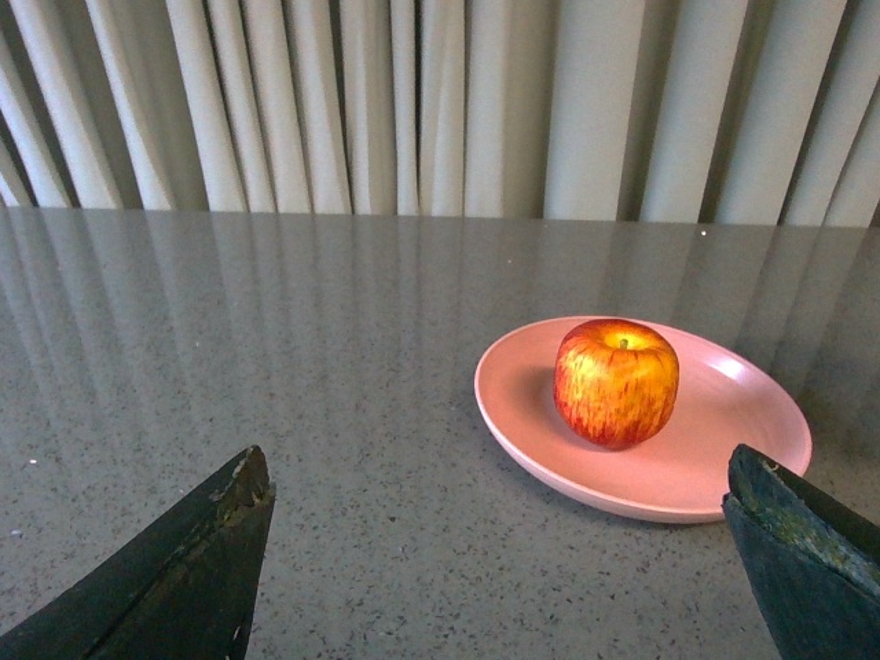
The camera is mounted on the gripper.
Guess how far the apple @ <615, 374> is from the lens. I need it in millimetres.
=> 290 millimetres
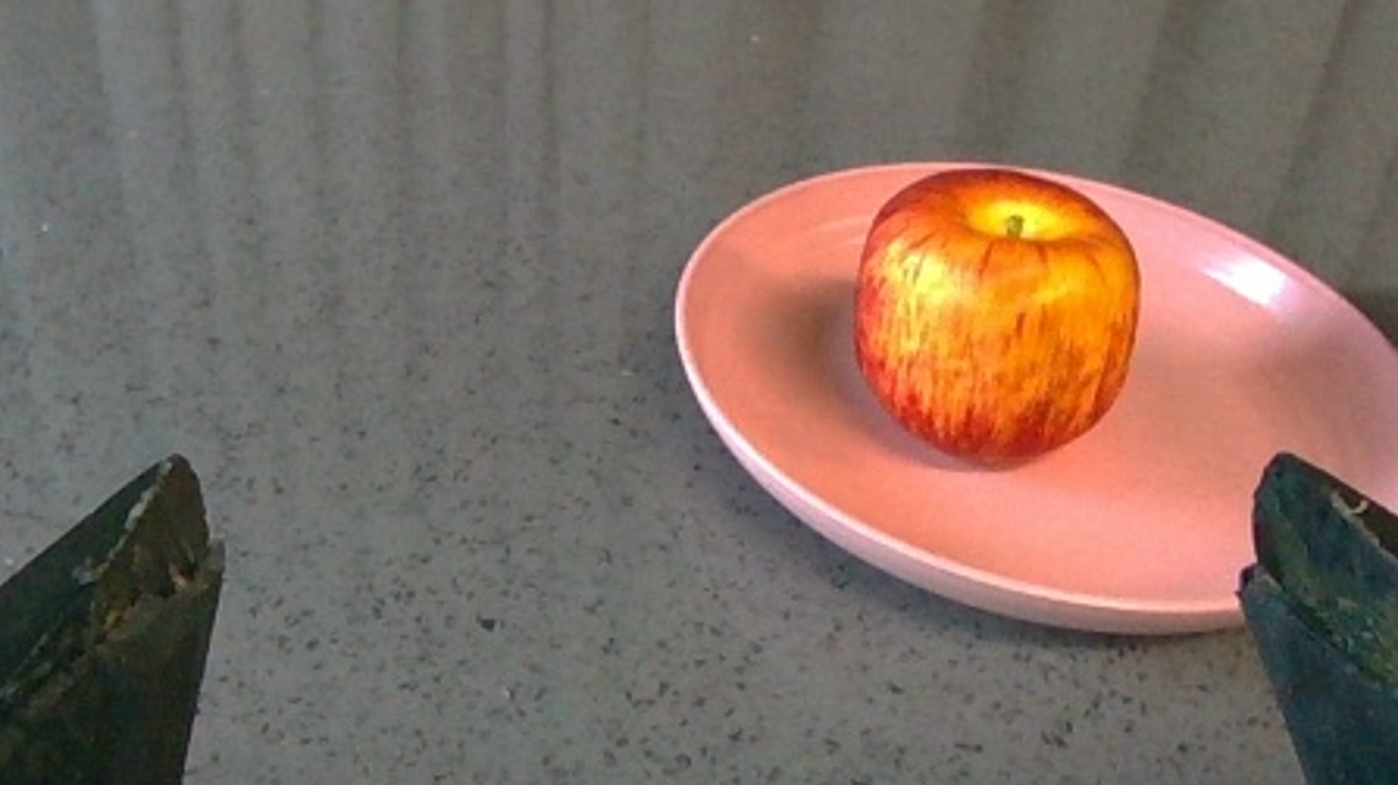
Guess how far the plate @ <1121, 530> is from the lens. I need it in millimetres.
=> 308 millimetres
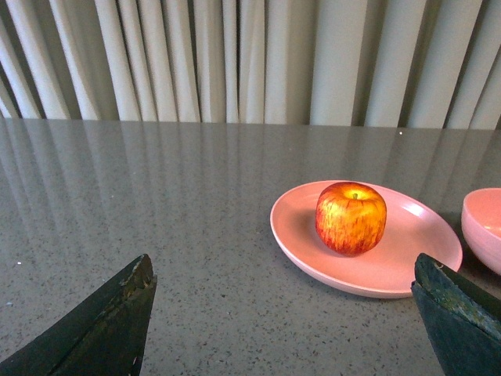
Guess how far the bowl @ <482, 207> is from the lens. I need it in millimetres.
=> 350 millimetres
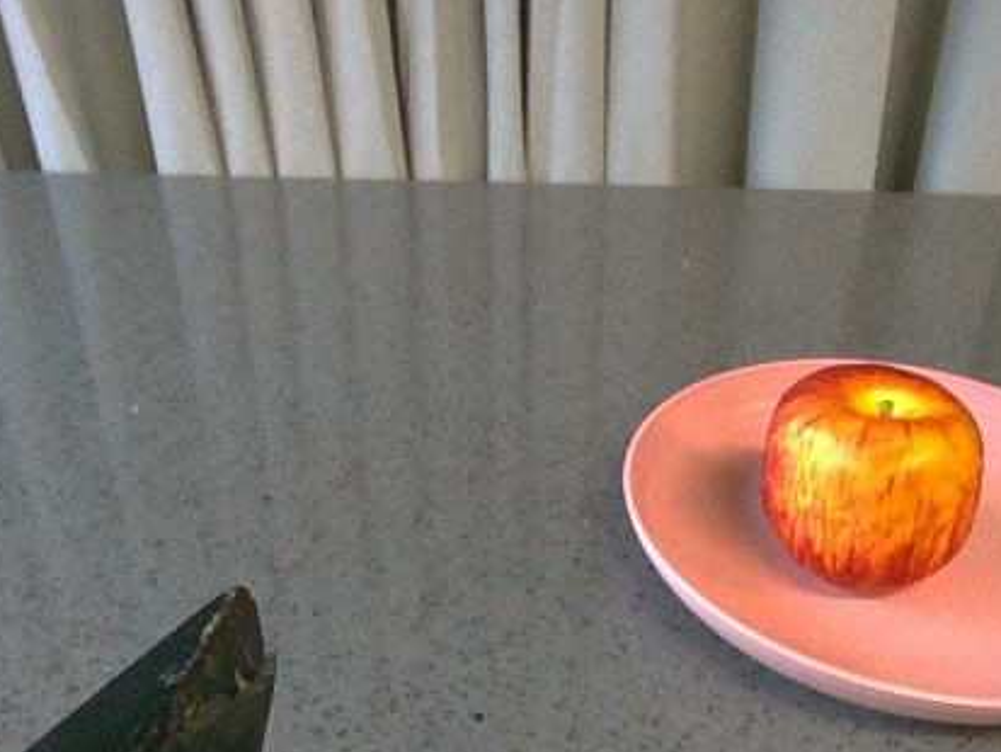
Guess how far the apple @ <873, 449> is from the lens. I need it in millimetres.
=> 291 millimetres
